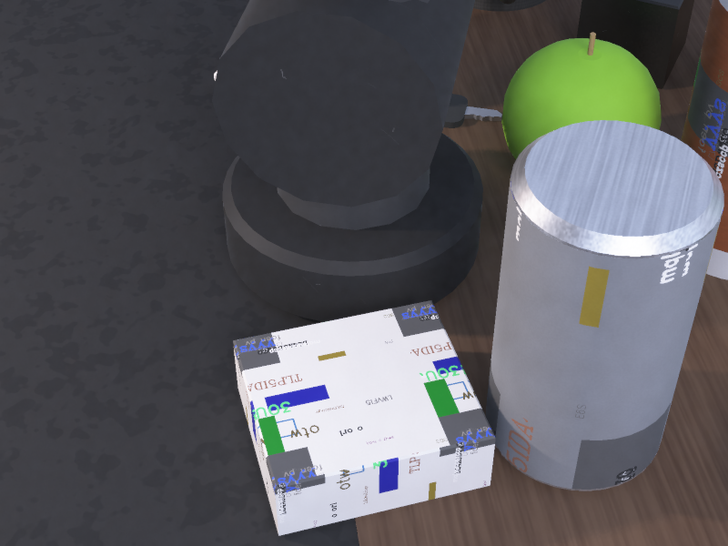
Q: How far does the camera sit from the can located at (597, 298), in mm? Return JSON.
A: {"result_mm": 361}
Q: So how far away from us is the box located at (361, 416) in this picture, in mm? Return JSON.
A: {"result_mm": 419}
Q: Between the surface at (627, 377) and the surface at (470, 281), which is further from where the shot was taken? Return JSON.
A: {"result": "surface at (470, 281)"}
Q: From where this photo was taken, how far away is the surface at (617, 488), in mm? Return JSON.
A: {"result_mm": 432}
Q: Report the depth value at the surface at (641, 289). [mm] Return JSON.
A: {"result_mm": 358}
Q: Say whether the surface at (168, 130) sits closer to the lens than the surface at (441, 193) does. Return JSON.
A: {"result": false}
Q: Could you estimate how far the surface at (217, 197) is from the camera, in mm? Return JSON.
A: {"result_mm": 554}
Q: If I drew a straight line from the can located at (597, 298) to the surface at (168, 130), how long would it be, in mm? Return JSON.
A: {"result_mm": 296}
